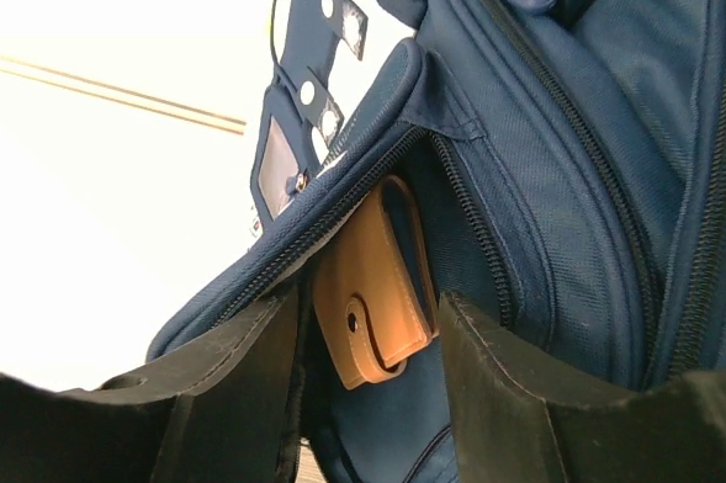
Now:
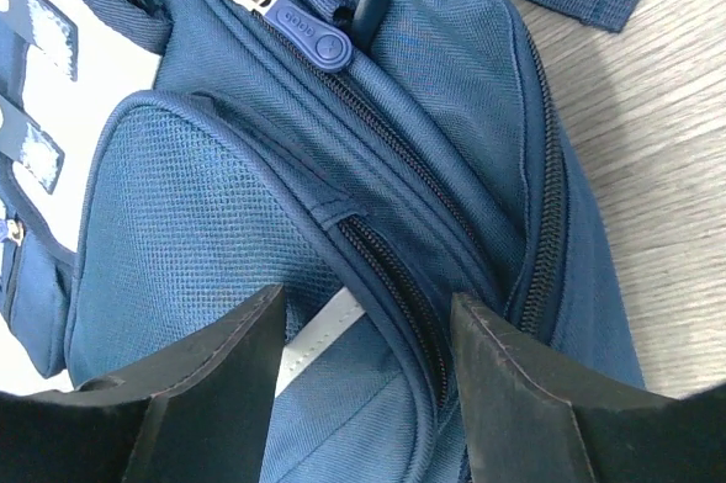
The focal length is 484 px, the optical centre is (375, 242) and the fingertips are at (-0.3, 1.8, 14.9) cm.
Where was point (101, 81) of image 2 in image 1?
[376, 57]
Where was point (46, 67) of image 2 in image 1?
[346, 53]
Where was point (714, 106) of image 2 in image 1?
out of view
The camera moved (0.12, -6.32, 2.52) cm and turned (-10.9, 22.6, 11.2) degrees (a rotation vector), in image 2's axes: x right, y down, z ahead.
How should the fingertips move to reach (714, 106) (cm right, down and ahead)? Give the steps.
Match in image 1: out of view, so can't triangulate
Estimated depth ≈ 15.0 cm
Right of the camera ≈ 10.7 cm
Down from the camera ≈ -4.3 cm
From the fingertips = (right, down, depth) − fingertips = (10.7, -4.3, 15.0) − (-0.3, 1.8, 14.9) = (11.0, -6.1, 0.1) cm
Between the fingers? no
